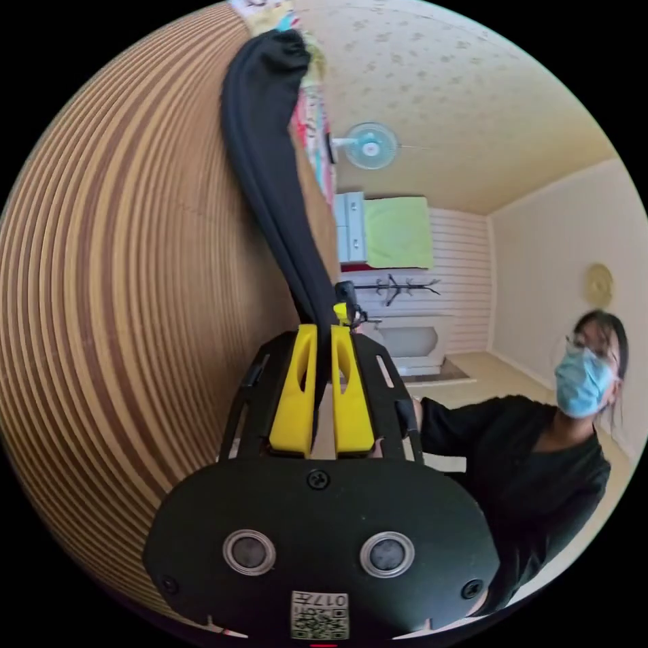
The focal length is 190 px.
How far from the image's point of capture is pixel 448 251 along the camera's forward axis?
279.7cm

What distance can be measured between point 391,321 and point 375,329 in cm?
29.2

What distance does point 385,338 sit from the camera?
3180 mm

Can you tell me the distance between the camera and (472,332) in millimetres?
3093

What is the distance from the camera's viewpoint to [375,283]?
2959mm

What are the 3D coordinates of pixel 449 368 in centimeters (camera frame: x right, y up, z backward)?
(226.7, -78.3, -294.7)

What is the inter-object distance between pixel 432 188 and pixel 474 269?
172.5 centimetres

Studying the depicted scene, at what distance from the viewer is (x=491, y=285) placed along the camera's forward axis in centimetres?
282.7

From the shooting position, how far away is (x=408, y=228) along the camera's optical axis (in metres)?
2.513

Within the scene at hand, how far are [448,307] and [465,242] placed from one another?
1.260 meters

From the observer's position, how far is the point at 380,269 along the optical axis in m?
2.882

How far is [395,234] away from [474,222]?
1.794 m

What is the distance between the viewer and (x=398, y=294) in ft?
9.942

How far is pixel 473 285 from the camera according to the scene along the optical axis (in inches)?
113.69

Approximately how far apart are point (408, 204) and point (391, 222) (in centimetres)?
41.5

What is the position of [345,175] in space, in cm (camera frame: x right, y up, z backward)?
(26.3, 187.3, -198.3)

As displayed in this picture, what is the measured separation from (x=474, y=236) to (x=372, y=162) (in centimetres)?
279.7

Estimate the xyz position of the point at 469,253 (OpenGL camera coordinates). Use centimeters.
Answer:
(264.0, 130.0, -275.2)
